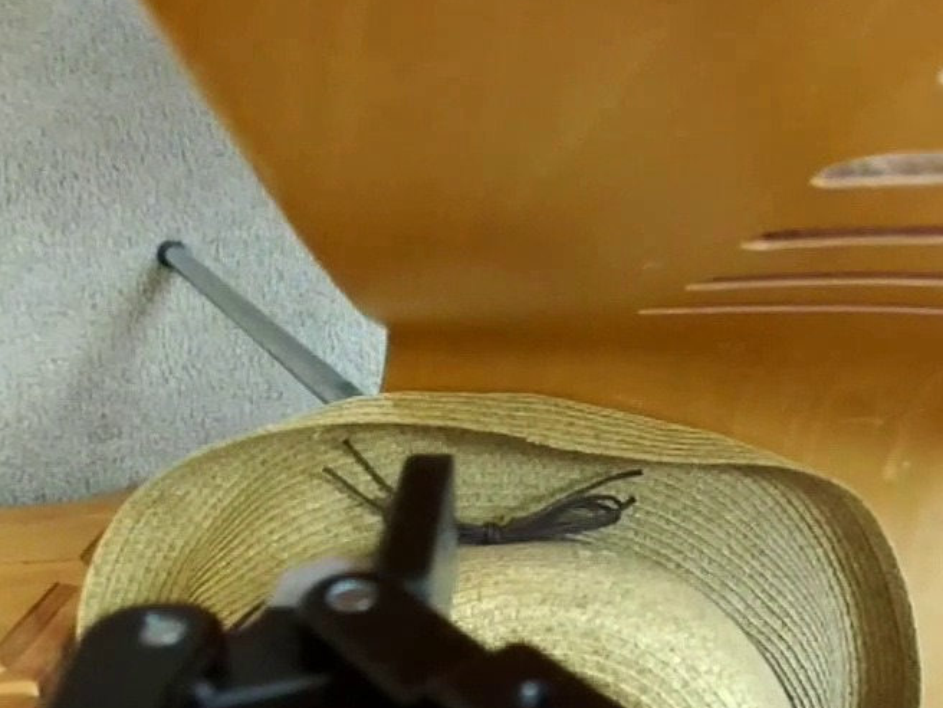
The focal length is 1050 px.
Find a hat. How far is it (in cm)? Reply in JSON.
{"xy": [718, 626], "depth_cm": 33.1}
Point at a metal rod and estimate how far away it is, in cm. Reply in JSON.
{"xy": [295, 356], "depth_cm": 51.6}
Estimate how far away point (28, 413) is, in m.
0.733
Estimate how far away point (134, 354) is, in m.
0.747
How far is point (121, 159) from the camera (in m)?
0.740
